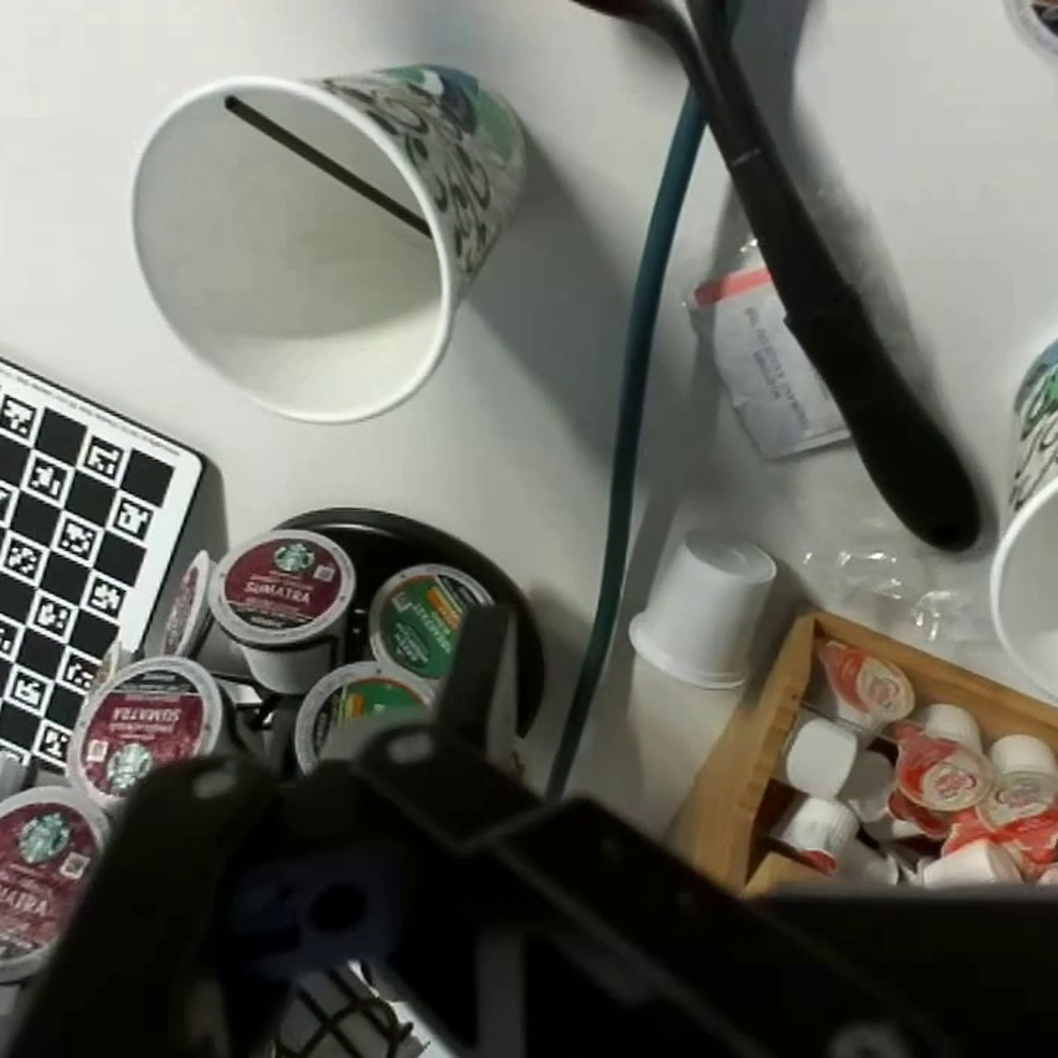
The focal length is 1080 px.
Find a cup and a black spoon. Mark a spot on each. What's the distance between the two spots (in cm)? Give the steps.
Cup: pixel (326, 188), depth ≈ 34.0 cm
Black spoon: pixel (907, 453), depth ≈ 35.7 cm
Gap in the image plane ≈ 20.5 cm
Depth gap = 35.7 - 34.0 = 1.7 cm
Distance = √(gap in the image plane² + depth gap²) = √(20.5² + 1.7²) = 20.6 cm
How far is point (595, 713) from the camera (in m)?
0.49
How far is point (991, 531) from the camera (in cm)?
39.1
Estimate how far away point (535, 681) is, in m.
0.47
